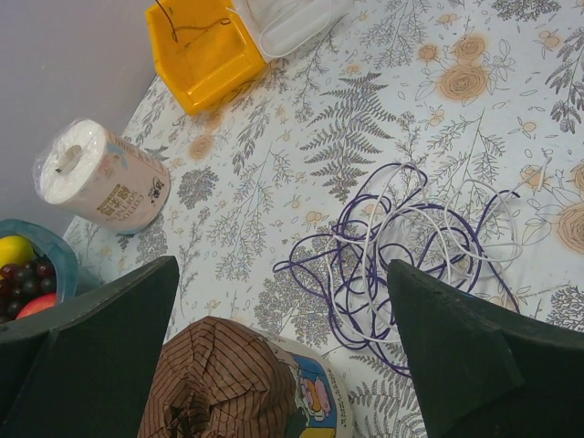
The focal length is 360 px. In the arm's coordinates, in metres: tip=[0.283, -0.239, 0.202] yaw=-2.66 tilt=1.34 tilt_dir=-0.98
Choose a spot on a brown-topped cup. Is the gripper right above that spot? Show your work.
Brown-topped cup: at (232, 382)
Spot straight below the gripper: (376, 327)
Gap right in the picture ≈ -0.056 m
Gap up in the picture ≈ -0.044 m
Picture right, in the arm's axes = (cos(yaw), sin(yaw)) = (cos(-2.66), sin(-2.66)) = (-0.886, -0.463)
Picture up, in the arm's axes = (-sin(yaw), cos(yaw)) = (0.463, -0.886)
Move = gap right × picture right + gap up × picture up = -0.056 × (-0.886, -0.463) + (-0.044) × (0.463, -0.886) = (0.029, 0.065) m
New position = tip + move = (0.283, -0.239) + (0.029, 0.065) = (0.312, -0.174) m
Distance to move = √(0.029² + 0.065²) = 0.071 m
Lined up (within 0.02 m)? 0.071 ≥ 0.02, so no
